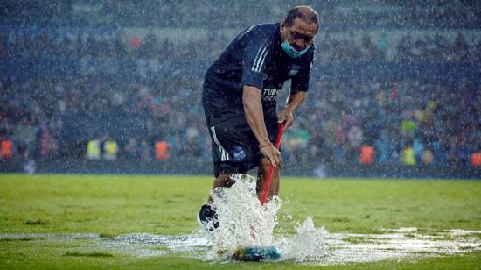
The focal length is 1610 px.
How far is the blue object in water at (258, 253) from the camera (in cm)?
1063.3
